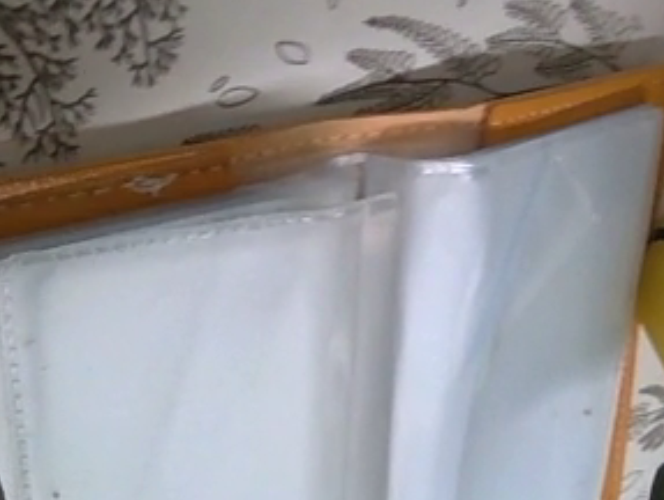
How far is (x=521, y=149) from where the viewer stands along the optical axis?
145 millimetres

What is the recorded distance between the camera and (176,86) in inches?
4.53

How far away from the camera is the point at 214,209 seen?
0.388ft

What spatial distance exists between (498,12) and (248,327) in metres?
0.07

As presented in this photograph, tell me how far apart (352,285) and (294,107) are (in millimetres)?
27

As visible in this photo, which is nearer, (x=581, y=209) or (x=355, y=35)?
(x=355, y=35)

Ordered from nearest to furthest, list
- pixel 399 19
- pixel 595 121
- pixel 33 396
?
pixel 33 396
pixel 399 19
pixel 595 121

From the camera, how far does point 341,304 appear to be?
0.13 m

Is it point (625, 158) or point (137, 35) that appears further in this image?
point (625, 158)

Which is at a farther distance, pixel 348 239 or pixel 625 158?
pixel 625 158

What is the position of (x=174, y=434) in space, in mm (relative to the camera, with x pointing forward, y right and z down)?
(122, -21, 24)

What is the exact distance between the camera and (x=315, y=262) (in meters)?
0.12

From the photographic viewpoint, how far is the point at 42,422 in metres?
0.11

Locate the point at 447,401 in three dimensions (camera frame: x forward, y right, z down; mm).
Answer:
(153, 19, 25)

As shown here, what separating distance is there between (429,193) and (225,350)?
0.04 m

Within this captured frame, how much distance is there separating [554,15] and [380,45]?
3.8cm

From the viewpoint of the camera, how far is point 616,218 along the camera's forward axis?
166 millimetres

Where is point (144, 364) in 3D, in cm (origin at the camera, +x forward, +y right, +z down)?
(11.6, -2.4, 1.4)

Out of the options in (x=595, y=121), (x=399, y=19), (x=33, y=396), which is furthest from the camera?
(x=595, y=121)

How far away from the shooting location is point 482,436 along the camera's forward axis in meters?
0.16

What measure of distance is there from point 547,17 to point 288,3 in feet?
0.17

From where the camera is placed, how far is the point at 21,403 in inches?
4.27

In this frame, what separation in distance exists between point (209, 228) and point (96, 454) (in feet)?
0.11
